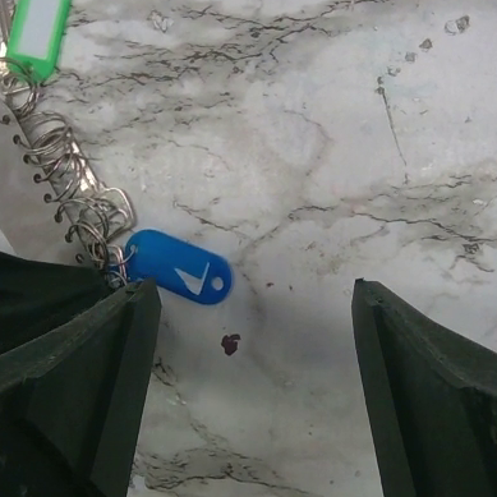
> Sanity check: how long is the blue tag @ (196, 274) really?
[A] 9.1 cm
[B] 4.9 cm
[B] 4.9 cm
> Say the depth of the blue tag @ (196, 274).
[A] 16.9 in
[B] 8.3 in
[B] 8.3 in
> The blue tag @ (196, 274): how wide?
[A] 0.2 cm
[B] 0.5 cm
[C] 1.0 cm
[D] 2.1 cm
[D] 2.1 cm
